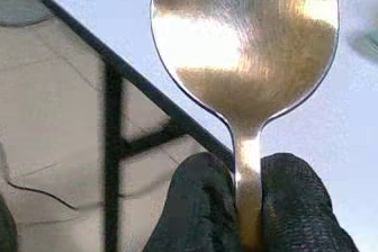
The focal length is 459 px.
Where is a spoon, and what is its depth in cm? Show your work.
Location: (247, 11)
Edges: (183, 91), (338, 23)
Apparent size = sqrt((338 - 183)^2 + (91 - 23)^2) = 169 px
Physical size ≈ 4.3 cm
Distance from the camera = focal length * physical size / apparent size = 459 * 4.3 / 169 = 11.7 cm
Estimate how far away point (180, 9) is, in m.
0.116
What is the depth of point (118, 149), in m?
0.600
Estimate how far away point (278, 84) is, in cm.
11.2
